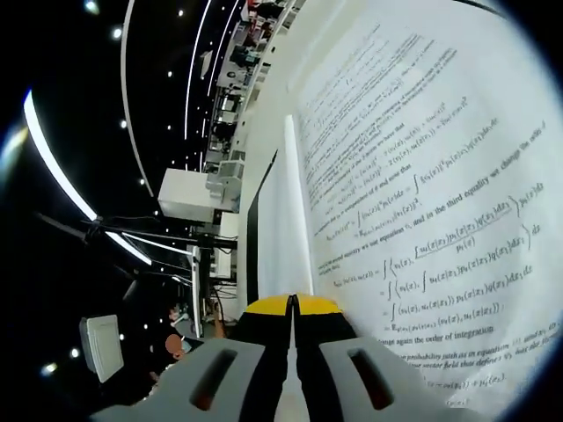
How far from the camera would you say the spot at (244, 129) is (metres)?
about 2.349 metres
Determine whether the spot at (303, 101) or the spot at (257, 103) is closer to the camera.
the spot at (303, 101)
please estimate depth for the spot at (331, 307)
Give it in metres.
about 0.088 metres
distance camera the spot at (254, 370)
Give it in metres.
about 0.043 metres
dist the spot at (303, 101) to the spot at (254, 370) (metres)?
about 0.212 metres
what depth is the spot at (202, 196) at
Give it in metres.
about 4.038 metres
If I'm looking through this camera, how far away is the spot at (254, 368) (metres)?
about 0.044 metres
